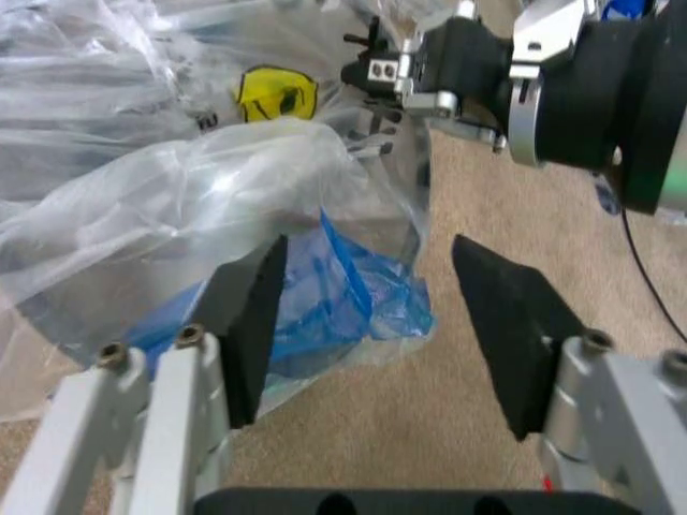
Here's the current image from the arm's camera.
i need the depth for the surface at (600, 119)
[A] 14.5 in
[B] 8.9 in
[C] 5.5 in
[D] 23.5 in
[C]
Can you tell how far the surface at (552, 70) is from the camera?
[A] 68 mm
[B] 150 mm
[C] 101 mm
[B]
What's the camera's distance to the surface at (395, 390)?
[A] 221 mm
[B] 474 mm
[B]
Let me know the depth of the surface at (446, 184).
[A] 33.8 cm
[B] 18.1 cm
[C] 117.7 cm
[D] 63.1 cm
[D]
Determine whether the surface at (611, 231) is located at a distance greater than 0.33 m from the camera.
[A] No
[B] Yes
[B]
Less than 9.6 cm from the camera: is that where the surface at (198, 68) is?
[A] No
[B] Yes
[A]
